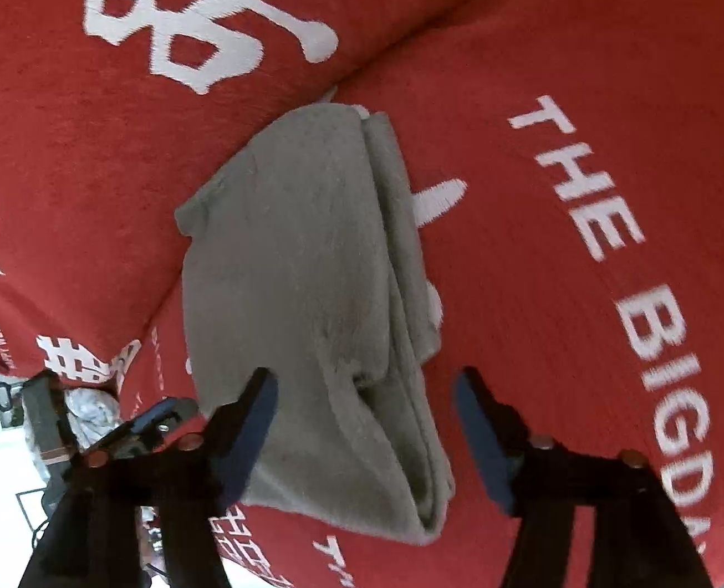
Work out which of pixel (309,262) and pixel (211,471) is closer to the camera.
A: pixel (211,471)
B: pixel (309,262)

A

